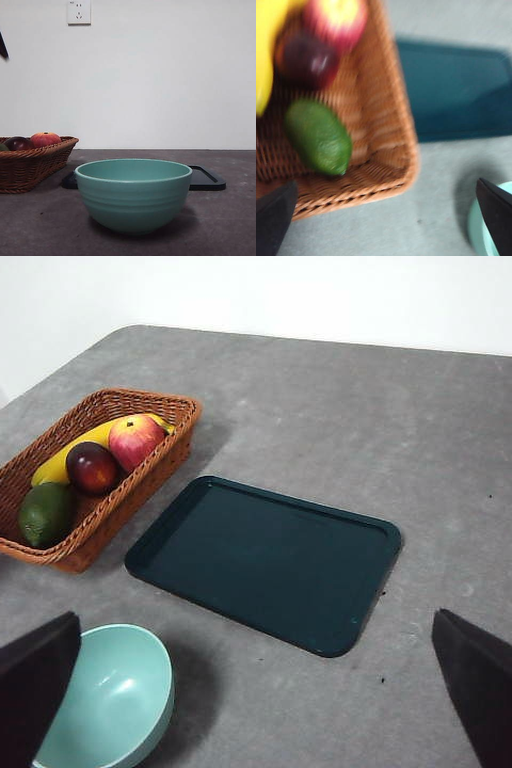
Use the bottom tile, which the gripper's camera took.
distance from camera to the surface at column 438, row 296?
68 cm
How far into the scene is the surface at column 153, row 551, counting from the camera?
53 cm
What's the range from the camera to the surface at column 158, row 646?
39 cm
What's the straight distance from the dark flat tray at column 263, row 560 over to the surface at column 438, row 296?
47 cm
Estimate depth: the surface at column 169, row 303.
92 cm
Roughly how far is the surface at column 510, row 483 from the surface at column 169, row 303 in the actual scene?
70 cm
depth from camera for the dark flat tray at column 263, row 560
49 cm
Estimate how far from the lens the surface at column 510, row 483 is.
51 cm
